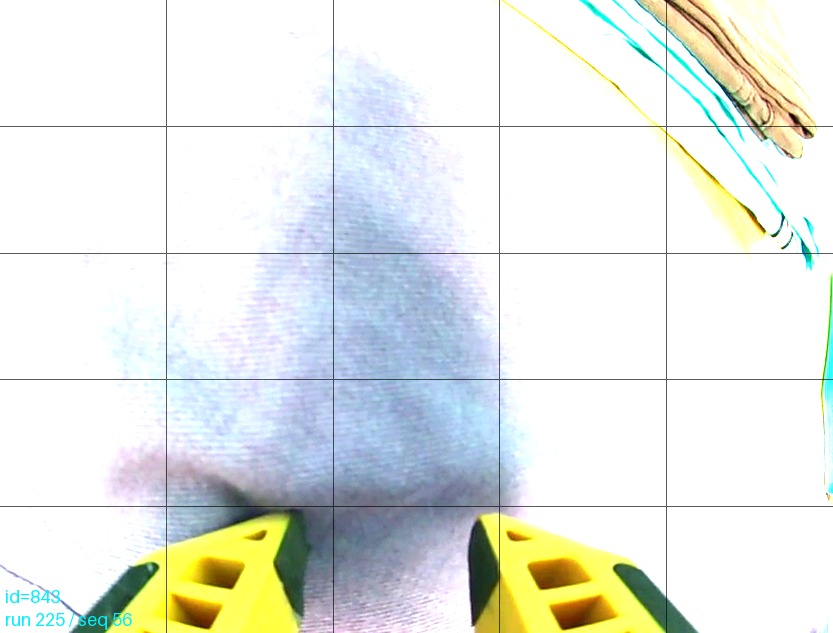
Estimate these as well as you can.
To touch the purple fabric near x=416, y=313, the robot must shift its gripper 0.4 cm to the right, 4.0 cm up and 3.3 cm forward.
